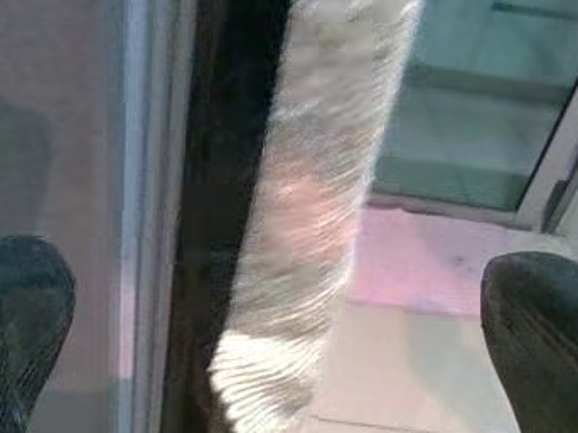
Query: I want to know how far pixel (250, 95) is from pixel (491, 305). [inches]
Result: distance from pixel (250, 95) to pixel (491, 305) is roughly 1.9 in
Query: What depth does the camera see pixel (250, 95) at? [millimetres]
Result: Relative to the camera, pixel (250, 95) sits at a depth of 104 mm.
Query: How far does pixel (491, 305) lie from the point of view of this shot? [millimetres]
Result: The distance from the camera to pixel (491, 305) is 102 mm.
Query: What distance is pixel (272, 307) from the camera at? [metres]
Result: The estimated depth of pixel (272, 307) from the camera is 0.131 m.
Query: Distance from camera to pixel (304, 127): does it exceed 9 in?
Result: no
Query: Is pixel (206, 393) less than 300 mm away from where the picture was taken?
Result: yes
